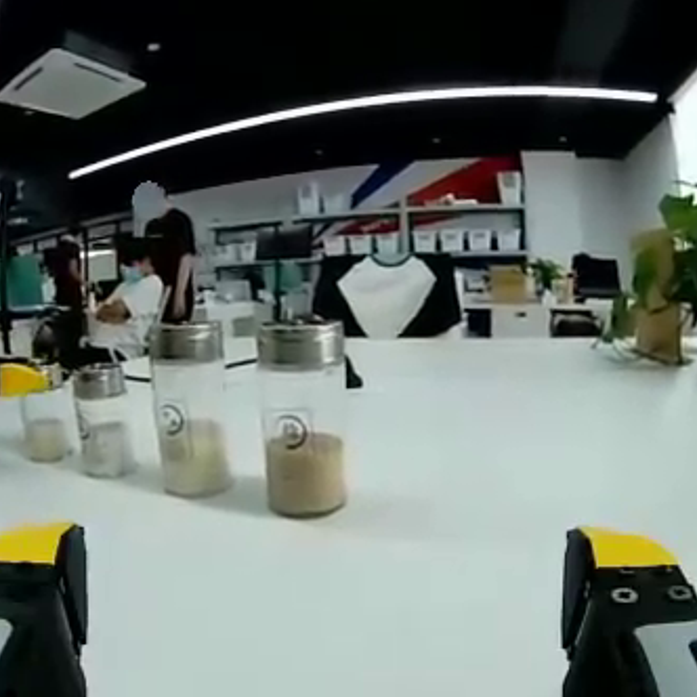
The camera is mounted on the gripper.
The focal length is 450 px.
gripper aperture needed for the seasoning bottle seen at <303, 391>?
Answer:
52 mm
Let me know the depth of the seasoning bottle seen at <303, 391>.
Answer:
270 mm
